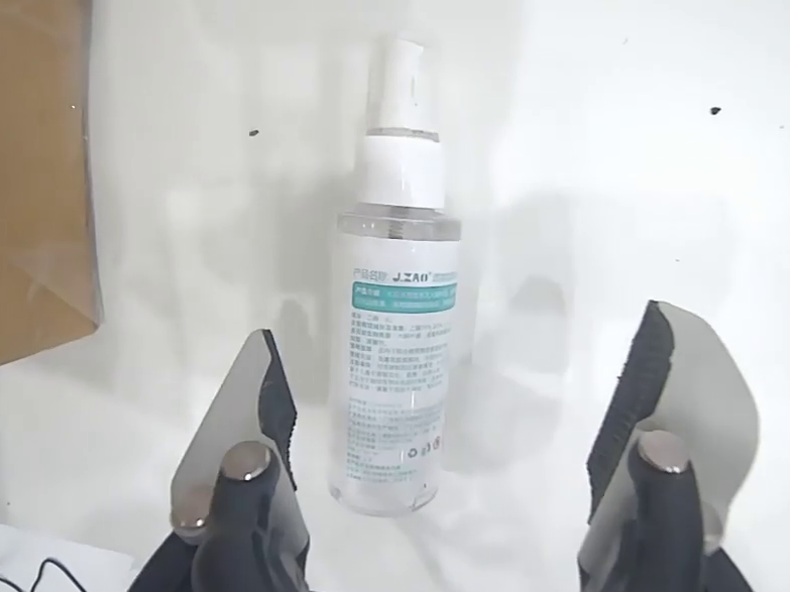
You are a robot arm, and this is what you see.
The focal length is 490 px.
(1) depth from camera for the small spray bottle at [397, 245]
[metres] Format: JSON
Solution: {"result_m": 0.145}
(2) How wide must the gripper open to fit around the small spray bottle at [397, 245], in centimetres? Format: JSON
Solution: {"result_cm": 3.8}
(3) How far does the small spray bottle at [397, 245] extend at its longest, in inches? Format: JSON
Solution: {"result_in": 5.8}
